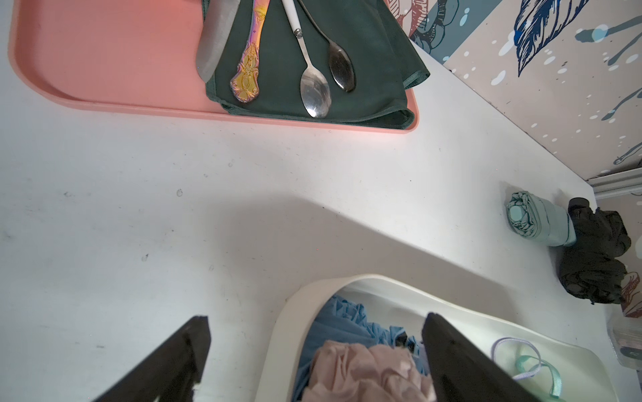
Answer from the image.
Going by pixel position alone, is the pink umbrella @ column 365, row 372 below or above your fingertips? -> The pink umbrella @ column 365, row 372 appears below the fingertips in the image.
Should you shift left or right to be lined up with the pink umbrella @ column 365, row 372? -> Going by the photo, right.
